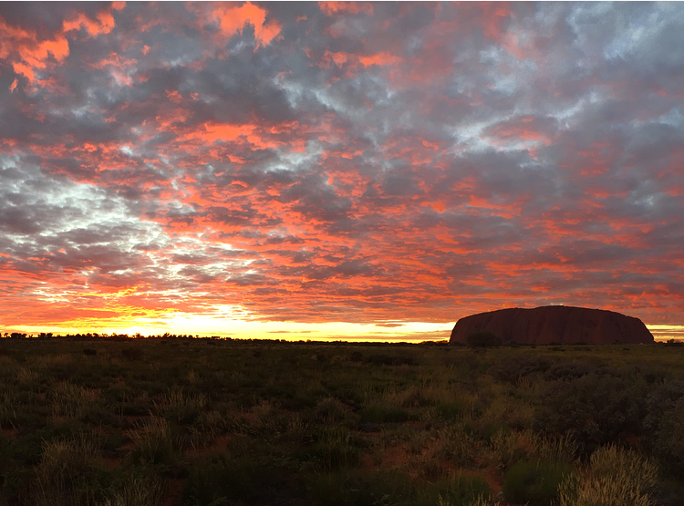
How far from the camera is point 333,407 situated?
1231 cm

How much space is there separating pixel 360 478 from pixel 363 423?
4987mm

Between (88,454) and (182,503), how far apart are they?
241 cm

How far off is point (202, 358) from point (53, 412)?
766 inches

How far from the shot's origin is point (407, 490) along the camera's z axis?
6.57m

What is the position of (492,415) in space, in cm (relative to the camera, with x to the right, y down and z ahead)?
(403, 433, 1121)

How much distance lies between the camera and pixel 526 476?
263 inches

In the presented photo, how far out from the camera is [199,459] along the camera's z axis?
289 inches

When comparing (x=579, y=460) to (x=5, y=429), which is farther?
(x=5, y=429)

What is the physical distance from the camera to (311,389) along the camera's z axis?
50.3 feet

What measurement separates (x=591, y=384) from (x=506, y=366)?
12.7 metres

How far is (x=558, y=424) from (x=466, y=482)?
12.3 feet

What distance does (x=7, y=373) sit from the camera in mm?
17406

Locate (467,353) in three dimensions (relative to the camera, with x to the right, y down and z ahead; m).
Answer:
(13.50, 10.80, 45.22)

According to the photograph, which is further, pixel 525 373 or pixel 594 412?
pixel 525 373

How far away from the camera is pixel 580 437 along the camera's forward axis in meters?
8.82

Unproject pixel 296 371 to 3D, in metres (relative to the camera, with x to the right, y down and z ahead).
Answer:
(-2.35, 6.18, 21.91)

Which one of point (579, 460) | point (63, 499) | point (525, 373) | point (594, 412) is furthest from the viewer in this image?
point (525, 373)

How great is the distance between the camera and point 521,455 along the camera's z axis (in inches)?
311

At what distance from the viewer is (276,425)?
9859 millimetres

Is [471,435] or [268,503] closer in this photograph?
[268,503]

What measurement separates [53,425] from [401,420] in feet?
28.6

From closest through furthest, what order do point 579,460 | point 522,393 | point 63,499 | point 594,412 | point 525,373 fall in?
point 63,499, point 579,460, point 594,412, point 522,393, point 525,373
